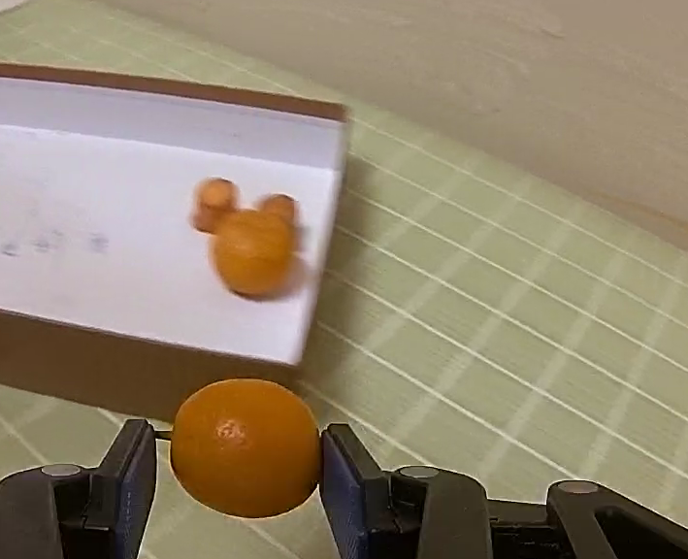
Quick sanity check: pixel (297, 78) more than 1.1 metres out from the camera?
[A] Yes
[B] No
[B]
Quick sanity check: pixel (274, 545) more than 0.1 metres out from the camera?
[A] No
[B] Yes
[B]
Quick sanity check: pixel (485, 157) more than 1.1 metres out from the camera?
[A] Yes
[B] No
[B]
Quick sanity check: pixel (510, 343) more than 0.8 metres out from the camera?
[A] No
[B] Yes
[A]
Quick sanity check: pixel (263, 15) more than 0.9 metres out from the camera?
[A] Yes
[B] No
[B]
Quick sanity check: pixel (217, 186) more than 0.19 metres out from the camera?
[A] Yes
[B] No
[A]
